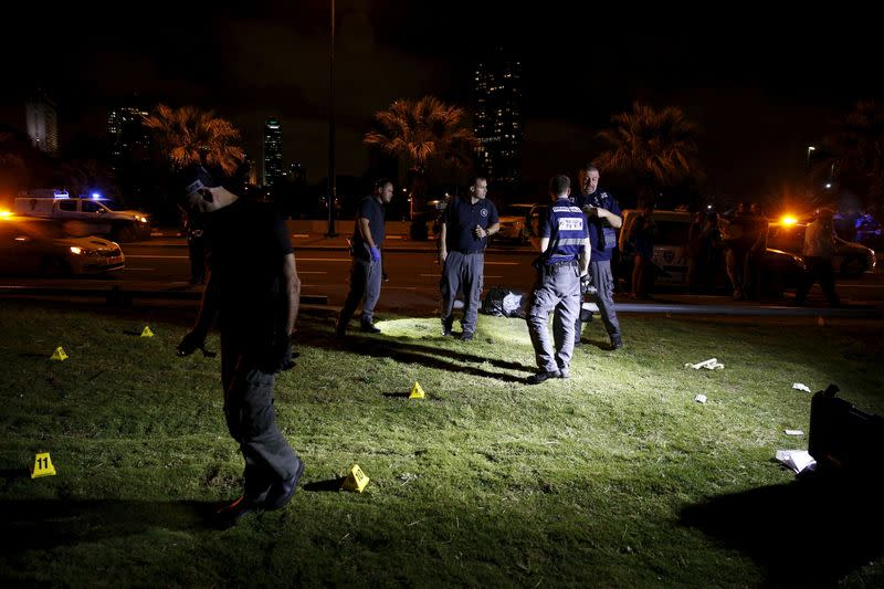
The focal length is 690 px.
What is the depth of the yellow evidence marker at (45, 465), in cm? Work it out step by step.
Opposite edges: (43, 452), (43, 477)
Real size across the line of sight ~ 15.1 cm
Size in pixels = 477 - 452 = 25 px
Distance = focal length * real size / size in pixels = 690 * 15.1 / 25 = 416.8 cm
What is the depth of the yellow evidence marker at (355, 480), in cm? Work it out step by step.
Opposite edges: (359, 465), (342, 489)
Real size across the line of sight ~ 17.4 cm
Size in pixels = sqrt((359 - 342)**2 + (489 - 465)**2) = 29 px
Distance = focal length * real size / size in pixels = 690 * 17.4 / 29 = 414.0 cm
